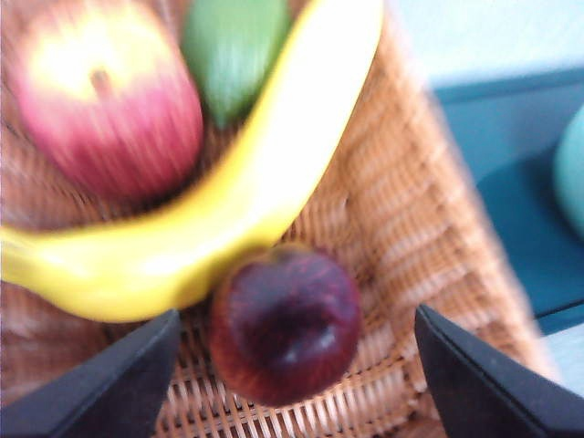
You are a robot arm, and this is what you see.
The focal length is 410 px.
estimated width of the plum (cm)	5.7
the tray or the green fruit farther away	tray
the plum camera distance (cm)	14.1
the banana depth (from camera) (cm)	18.3
